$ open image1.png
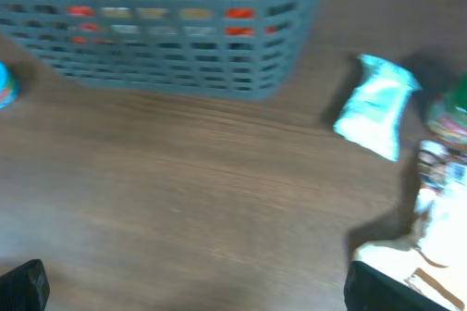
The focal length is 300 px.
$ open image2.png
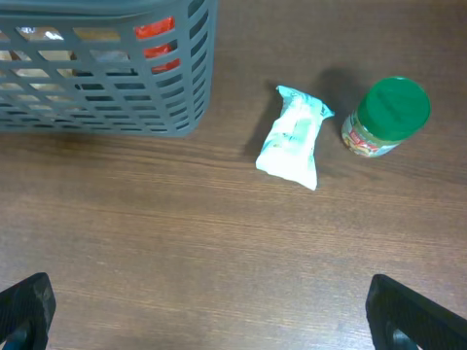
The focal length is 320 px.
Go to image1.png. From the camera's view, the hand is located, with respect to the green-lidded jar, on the left.
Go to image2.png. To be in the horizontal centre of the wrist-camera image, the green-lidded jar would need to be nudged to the left.
